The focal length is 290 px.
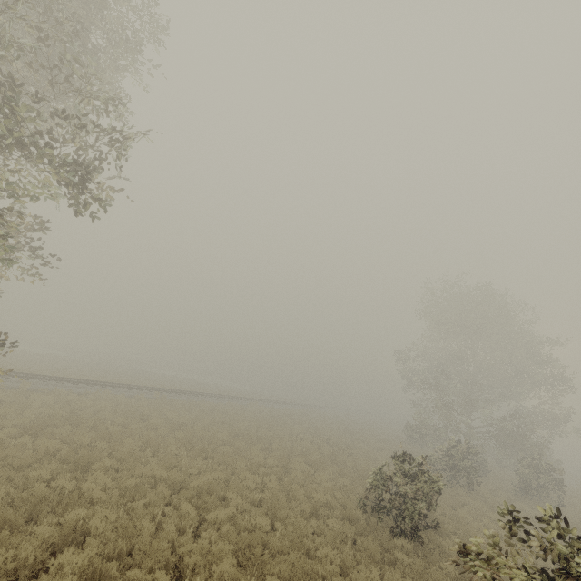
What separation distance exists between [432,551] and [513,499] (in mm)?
13093

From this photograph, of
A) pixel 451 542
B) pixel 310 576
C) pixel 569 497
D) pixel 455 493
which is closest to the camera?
pixel 310 576

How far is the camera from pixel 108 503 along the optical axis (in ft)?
27.0

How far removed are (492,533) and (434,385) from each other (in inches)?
1051

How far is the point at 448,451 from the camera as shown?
19172 millimetres

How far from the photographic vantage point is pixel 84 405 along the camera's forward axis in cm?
1858

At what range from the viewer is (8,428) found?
11.3 metres

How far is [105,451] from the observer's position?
1180 cm

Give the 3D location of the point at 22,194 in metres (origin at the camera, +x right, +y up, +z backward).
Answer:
(-5.99, 2.14, -6.49)

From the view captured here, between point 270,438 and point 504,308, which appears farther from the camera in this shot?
point 504,308

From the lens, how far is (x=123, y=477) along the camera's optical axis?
1017 cm

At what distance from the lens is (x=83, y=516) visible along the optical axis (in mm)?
7195

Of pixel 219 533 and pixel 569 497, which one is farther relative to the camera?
pixel 569 497

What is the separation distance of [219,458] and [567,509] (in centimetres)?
2381

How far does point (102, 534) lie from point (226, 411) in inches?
828

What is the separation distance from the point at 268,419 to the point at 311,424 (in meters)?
5.15

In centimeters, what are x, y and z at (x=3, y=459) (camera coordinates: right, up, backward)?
(-931, -549, -941)

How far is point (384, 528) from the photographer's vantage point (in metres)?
10.6

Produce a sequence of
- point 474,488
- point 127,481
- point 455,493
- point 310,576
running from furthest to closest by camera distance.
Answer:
point 474,488
point 455,493
point 127,481
point 310,576

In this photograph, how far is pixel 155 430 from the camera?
16703 millimetres

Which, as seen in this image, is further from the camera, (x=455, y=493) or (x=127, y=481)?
(x=455, y=493)
